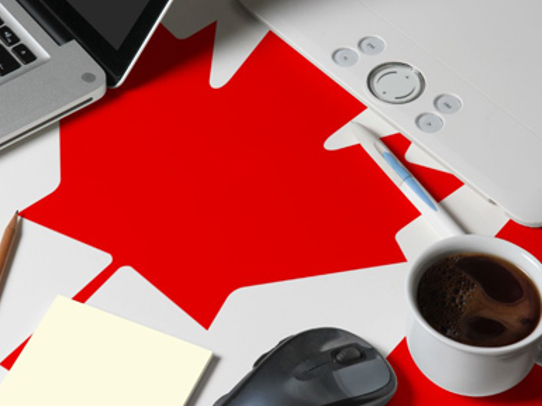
- breadth of the white stylus pen: 1cm
- the round printer dial est. width: 4cm
- camera-to-round printer dial distance: 99cm
